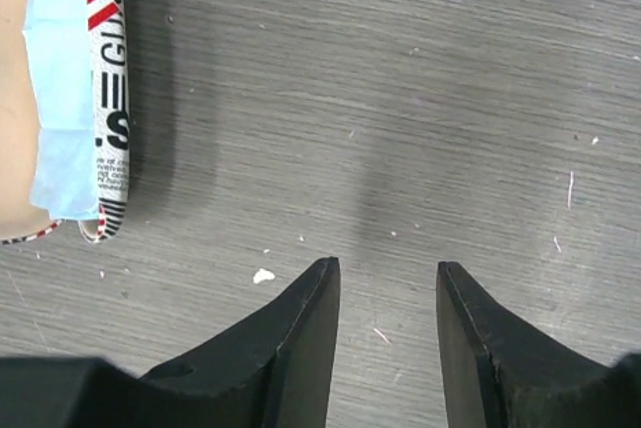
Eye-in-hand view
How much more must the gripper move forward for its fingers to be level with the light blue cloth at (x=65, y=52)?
127 millimetres forward.
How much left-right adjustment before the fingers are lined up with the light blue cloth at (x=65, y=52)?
About 147 millimetres left.
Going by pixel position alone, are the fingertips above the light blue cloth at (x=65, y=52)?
No.
